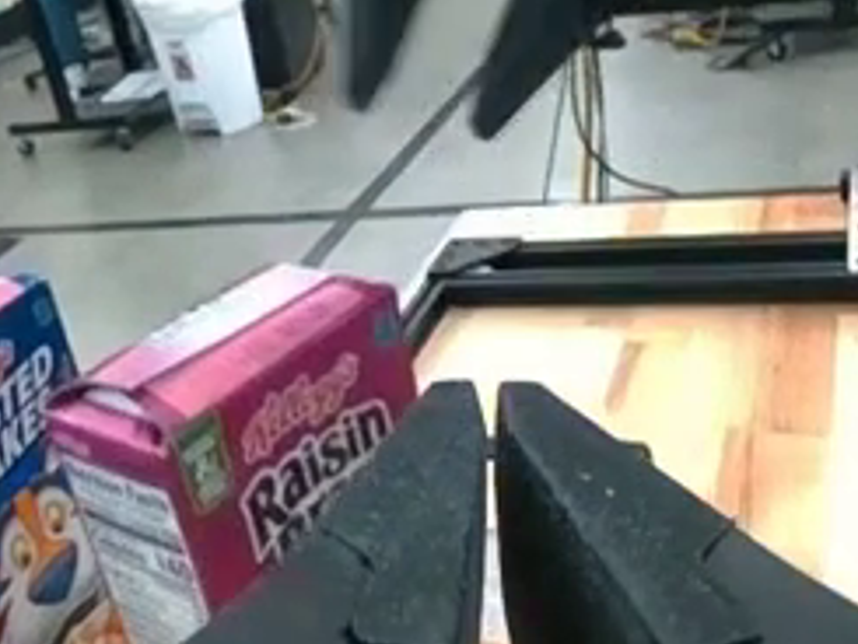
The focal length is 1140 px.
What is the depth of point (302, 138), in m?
4.228
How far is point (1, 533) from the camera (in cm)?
29.2
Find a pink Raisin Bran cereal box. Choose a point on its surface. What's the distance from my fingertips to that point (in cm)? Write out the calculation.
Where the fingertips would meet: at (490, 429), depth ~ 11.0 cm
Pink Raisin Bran cereal box: at (215, 432), depth ~ 22.6 cm
Ahead = object depth - fingertip depth = 22.6 - 11.0 = 11.6 cm
Right of the fingertips ~ -4.4 cm
Down from the fingertips ~ 2.1 cm
Distance = sqrt(ahead**2 + right**2 + down**2) = sqrt(11.6**2 + (-4.4)**2 + 2.1**2) = 12.6 cm
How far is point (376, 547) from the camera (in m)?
0.071
